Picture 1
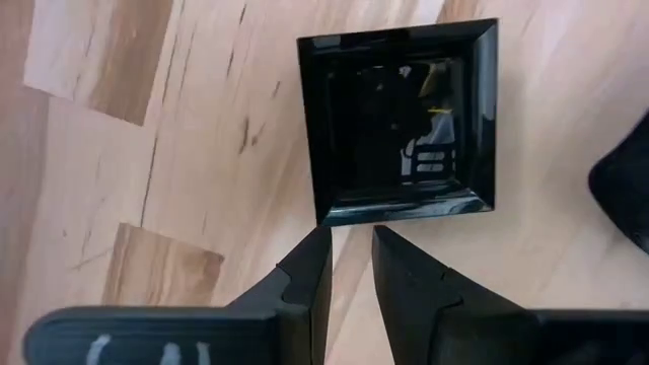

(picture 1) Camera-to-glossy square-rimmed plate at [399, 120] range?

0.114 m

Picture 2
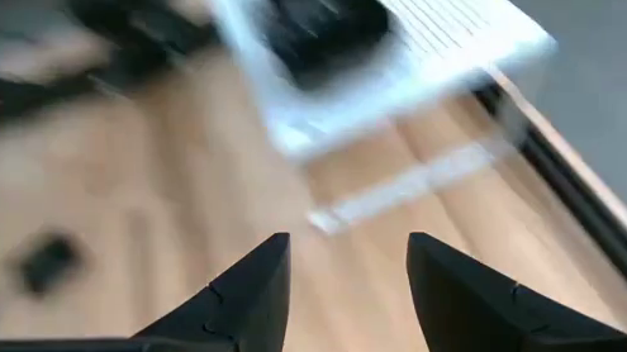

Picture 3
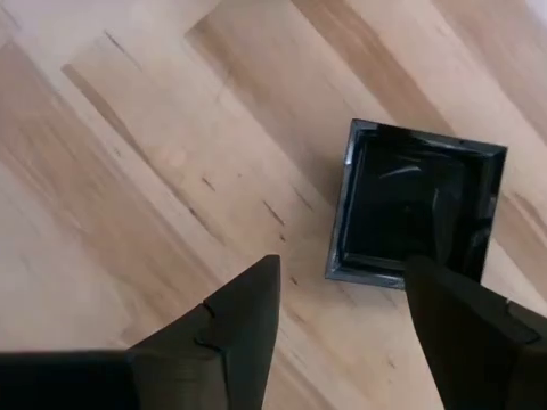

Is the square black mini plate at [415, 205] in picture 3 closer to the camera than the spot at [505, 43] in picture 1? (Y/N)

N

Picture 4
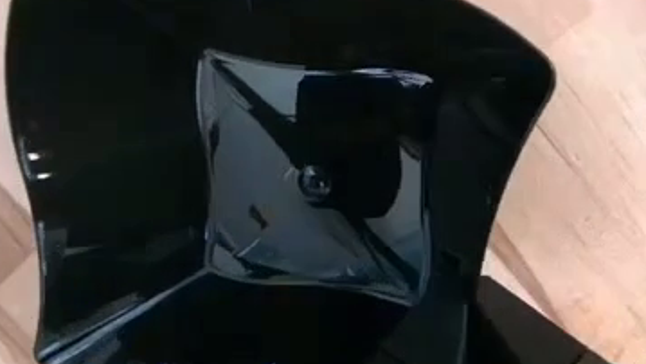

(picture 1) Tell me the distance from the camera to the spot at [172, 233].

0.133 m

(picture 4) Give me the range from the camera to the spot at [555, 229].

0.121 m

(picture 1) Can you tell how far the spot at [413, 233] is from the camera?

0.135 m

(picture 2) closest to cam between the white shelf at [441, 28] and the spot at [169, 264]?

the white shelf at [441, 28]

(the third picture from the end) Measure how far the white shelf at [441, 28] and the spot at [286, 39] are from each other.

0.124 m

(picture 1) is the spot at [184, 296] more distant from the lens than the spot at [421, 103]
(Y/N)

Y

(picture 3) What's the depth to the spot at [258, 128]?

0.156 m

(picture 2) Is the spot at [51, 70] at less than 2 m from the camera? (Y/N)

Y

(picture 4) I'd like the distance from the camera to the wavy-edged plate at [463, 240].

0.119 m

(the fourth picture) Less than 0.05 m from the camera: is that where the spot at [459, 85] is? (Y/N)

N

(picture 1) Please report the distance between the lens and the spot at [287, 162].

0.127 m

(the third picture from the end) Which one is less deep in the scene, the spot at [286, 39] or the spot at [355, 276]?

the spot at [286, 39]

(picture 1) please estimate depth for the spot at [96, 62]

0.117 m

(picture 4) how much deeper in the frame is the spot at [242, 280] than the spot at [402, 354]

0.065 m

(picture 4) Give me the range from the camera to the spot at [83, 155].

0.138 m

